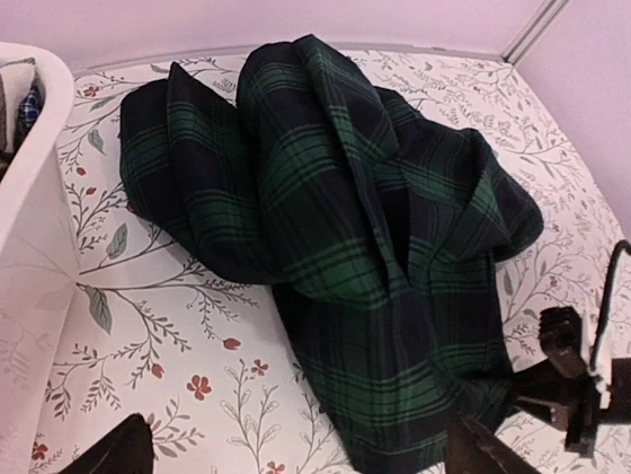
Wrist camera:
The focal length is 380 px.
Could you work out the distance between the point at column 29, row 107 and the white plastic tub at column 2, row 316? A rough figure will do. Approximately 8 cm.
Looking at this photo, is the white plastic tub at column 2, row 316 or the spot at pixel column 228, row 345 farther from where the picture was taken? The spot at pixel column 228, row 345 is the farther one.
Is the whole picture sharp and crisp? No, it's a little soft, and the dark gripper parts along the bottom edge are blurred.
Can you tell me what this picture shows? A crumpled dark green and navy plaid garment lies on a floral-patterned surface, with part of a white container on the left and dark gripper parts at the bottom and right edges.
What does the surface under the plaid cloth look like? It's white or cream, printed with thin branches, leaves and small red flowers.
